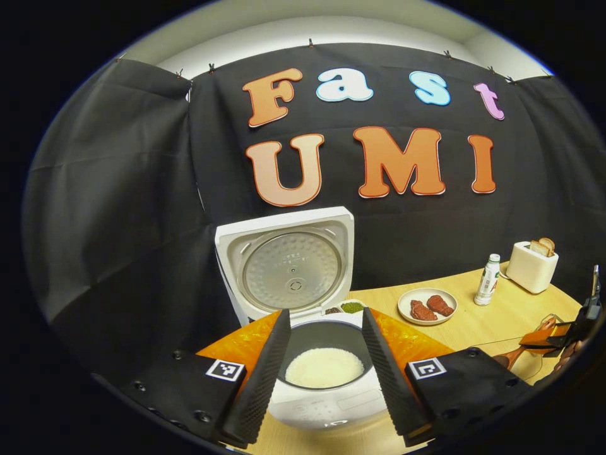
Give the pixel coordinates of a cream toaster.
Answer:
(531, 265)

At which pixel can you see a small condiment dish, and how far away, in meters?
(348, 308), 0.641 meters

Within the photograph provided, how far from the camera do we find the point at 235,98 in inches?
30.22

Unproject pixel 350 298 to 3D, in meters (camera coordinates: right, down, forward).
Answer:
(0.179, 0.315, 0.725)

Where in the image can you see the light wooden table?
(487, 321)

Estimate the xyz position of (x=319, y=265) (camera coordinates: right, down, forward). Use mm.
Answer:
(30, 84, 381)

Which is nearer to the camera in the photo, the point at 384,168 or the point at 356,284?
the point at 384,168

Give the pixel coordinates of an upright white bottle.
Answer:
[488, 280]

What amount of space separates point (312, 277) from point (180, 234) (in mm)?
670

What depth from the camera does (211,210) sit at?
3.119 ft

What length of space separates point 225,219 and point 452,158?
3.545ft

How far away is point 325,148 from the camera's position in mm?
729

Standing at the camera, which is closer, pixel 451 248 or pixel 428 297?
pixel 428 297

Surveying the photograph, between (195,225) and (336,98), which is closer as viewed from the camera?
(336,98)

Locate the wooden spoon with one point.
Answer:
[511,356]

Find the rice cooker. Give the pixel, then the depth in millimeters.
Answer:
[323,379], 317 millimeters

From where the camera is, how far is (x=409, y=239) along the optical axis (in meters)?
0.727

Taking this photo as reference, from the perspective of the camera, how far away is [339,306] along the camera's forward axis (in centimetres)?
66.2

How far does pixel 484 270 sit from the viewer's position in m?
0.438

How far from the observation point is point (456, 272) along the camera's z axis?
71.0 cm

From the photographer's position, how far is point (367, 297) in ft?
2.325

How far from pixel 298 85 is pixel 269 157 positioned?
1.323 feet

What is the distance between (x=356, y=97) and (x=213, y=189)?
81.1 centimetres
